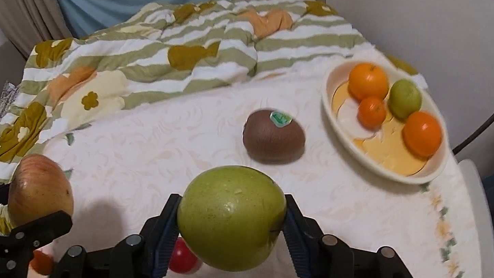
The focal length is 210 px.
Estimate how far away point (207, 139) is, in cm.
24.2
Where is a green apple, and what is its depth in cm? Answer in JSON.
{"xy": [232, 209], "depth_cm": 8.5}
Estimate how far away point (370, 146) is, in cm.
20.4
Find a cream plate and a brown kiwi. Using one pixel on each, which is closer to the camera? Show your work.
Cream plate: at (338, 74), depth ≈ 24.5 cm
Brown kiwi: at (269, 143), depth ≈ 19.4 cm
Compare the depths: 19.4 < 24.5
Closer: brown kiwi
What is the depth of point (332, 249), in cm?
6.6
